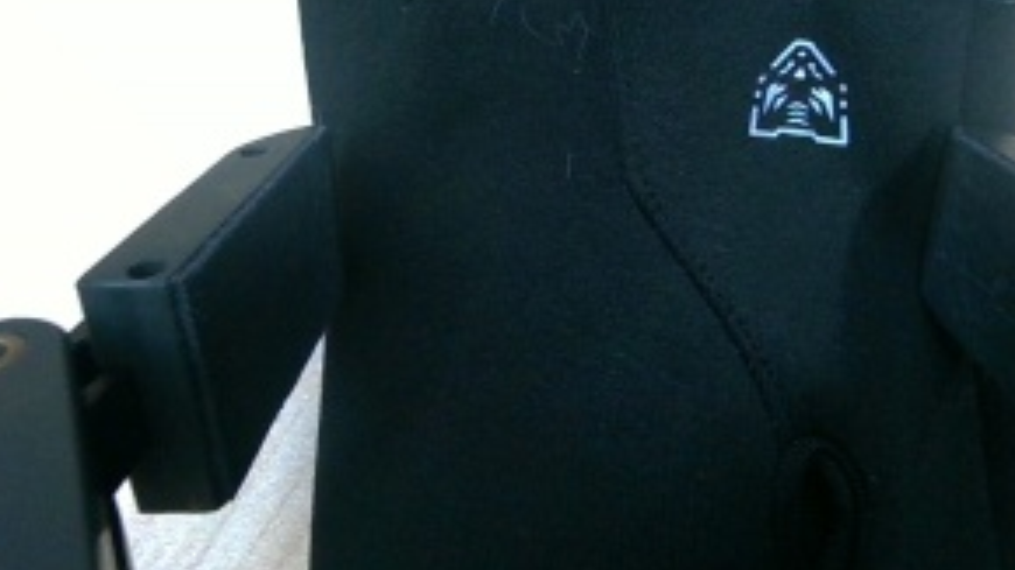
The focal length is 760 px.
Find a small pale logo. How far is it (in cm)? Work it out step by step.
Pixel: (799, 103)
Edge pixels: (798, 135), (808, 41)
Size in pixels = sqrt((808 - 798)**2 + (135 - 41)**2) = 95 px
Real size ~ 1.3 cm
Distance from the camera = focal length * real size / size in pixels = 760 * 1.3 / 95 = 10.4 cm
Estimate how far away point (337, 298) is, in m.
0.096
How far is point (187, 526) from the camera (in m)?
0.105
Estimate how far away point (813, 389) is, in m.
0.097
